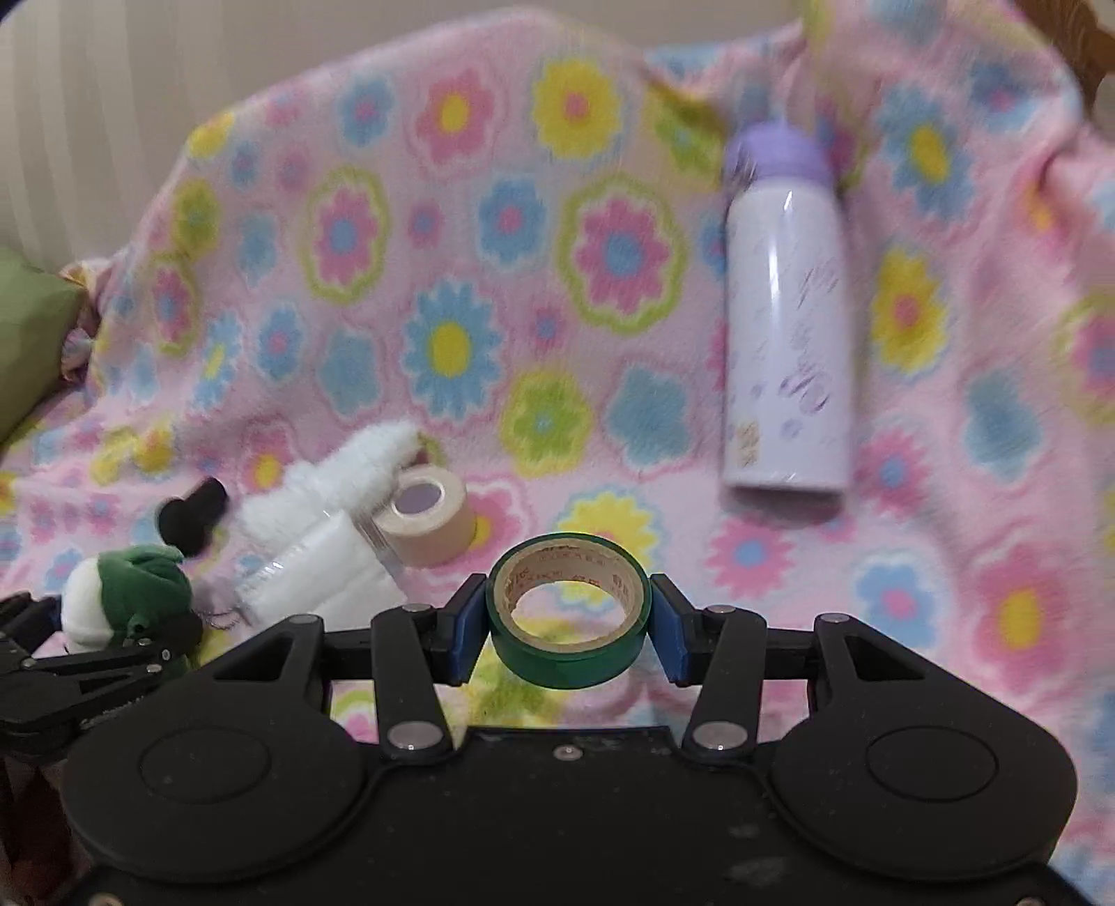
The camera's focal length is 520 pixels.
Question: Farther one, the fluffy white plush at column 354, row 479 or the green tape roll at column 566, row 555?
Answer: Probably the fluffy white plush.

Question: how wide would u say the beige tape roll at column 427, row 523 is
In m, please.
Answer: Roughly 0.046m.

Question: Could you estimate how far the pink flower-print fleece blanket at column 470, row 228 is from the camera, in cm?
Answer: It's 26.0cm away.

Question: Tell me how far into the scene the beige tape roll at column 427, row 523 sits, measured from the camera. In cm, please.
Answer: The depth is 23.5cm.

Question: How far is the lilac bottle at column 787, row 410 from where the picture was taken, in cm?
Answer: Approximately 20.9cm.

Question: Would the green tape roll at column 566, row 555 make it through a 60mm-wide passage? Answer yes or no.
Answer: Yes

